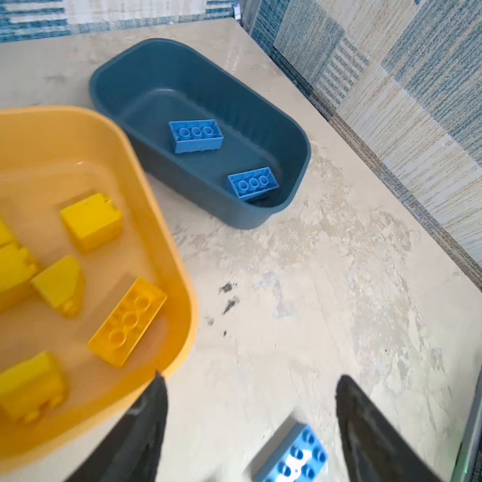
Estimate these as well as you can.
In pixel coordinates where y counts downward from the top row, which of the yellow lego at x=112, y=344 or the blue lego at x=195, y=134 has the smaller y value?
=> the blue lego
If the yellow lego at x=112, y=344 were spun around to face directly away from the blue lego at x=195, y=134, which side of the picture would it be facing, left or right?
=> left
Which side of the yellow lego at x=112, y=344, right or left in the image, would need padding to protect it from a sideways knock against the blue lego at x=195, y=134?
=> right
